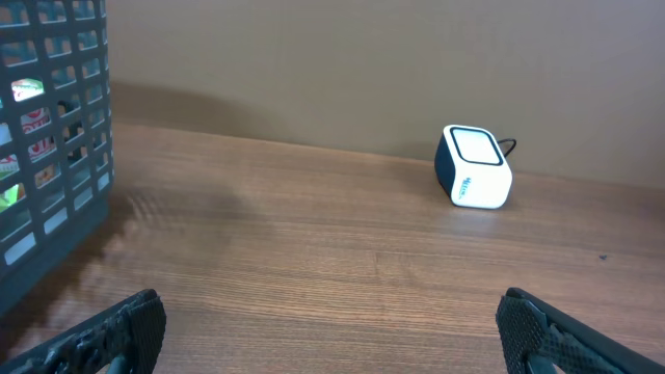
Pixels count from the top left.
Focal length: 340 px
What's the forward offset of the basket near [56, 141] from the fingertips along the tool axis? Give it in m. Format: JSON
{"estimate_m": 0.181}
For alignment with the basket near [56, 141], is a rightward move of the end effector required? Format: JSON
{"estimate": false}
